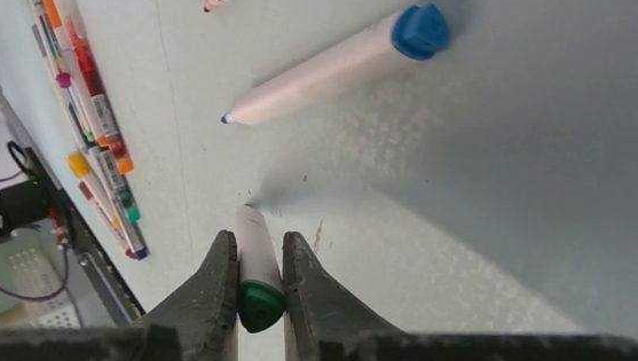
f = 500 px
camera distance: point <629, 22> less than point <149, 173>? Reply YES or NO.
Answer:
YES
What's the camera's distance to point <548, 172>?
Answer:
11.1 centimetres
Estimate the distance from the camera to point <475, 42>.
Answer:
11.3 centimetres
Can you measure point <58, 242> to point <149, 173>?
Answer:
50.2 centimetres
Find the depth of point <58, 242>.
Answer:
72.0 centimetres
